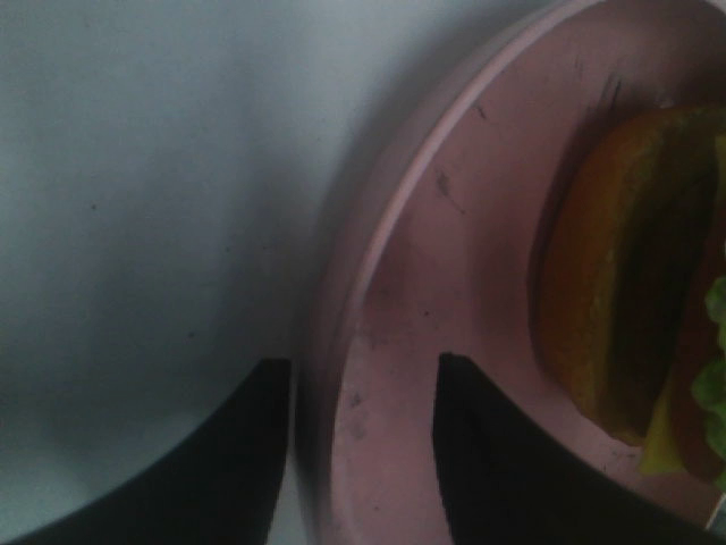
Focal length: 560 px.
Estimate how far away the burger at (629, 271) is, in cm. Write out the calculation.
Actual size ≈ 8.7 cm
Opposite edges: (629, 120), (629, 443)
Apparent size = 443 - 120 = 323 px
Distance = focal length × actual size / apparent size = 560 × 8.7 / 323 = 15.1 cm
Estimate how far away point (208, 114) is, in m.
0.119
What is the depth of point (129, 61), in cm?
10.9
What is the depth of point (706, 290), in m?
0.131
